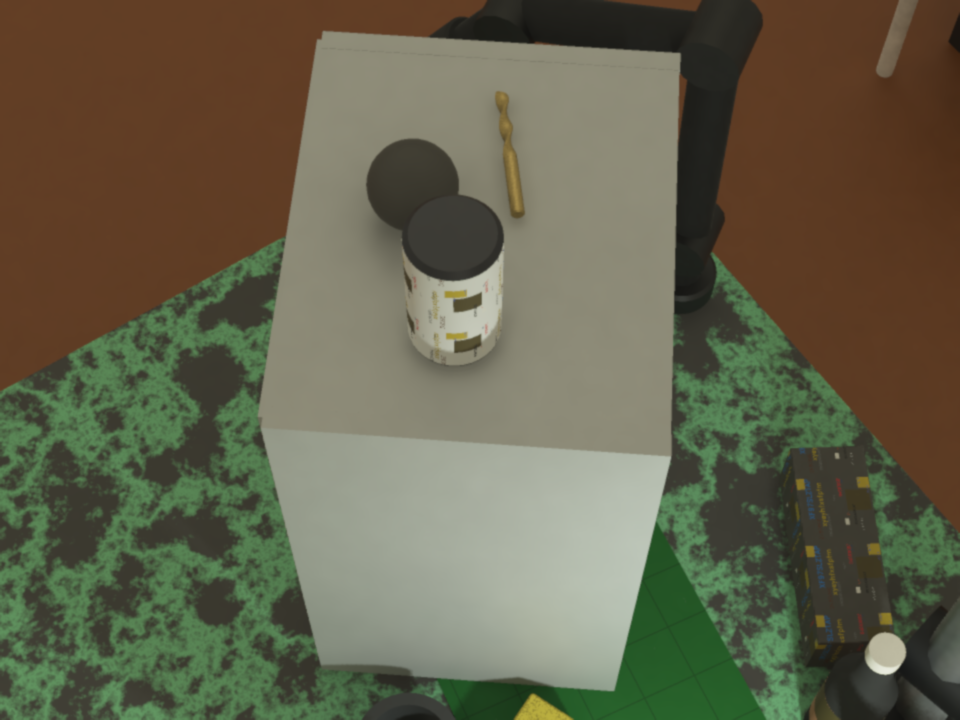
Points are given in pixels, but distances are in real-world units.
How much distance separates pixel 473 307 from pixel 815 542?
62.5cm

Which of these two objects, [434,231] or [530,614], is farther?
[530,614]

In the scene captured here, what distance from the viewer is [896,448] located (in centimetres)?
244.4

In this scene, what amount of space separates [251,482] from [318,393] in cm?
56.1

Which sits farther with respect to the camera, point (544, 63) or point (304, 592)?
point (304, 592)

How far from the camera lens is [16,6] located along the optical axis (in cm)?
284.4

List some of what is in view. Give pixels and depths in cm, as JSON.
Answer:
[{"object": "bottle", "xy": [861, 683], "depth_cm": 140.1}]

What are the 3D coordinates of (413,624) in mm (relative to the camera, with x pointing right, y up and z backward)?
(-58, -233, -1456)

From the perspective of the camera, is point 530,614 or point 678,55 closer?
point 678,55

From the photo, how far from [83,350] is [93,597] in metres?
0.280

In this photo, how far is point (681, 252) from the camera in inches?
66.25

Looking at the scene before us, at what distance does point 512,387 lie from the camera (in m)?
1.147

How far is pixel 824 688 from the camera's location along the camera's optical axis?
146.3cm

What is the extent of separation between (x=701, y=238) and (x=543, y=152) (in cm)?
47.2

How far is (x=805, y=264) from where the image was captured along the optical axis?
2598 mm

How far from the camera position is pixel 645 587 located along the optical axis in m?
1.628

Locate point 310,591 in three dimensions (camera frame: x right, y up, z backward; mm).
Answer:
(-144, -196, -1403)

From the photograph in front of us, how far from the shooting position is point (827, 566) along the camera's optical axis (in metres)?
1.566
